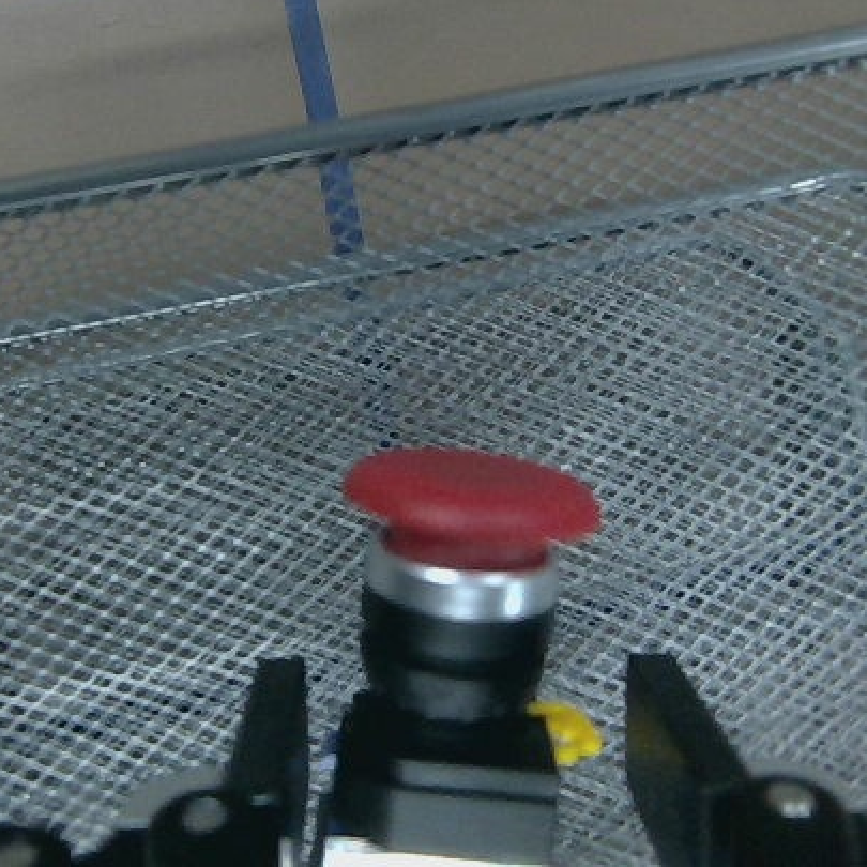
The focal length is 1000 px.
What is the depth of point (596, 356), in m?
0.310
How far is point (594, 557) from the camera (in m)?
0.295
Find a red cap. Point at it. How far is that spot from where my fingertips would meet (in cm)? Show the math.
Where the fingertips would meet: at (465, 712), depth ≈ 16.0 cm
Red cap: at (461, 508), depth ≈ 15.9 cm
Ahead = object depth - fingertip depth = 15.9 - 16.0 = -0.1 cm
Right of the fingertips ≈ -0.1 cm
Down from the fingertips ≈ -3.3 cm
Straight-line distance = √(ahead² + right² + down²) = √((-0.1)² + (-0.1)² + (-3.3)²) = 3.3 cm
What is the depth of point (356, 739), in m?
0.155
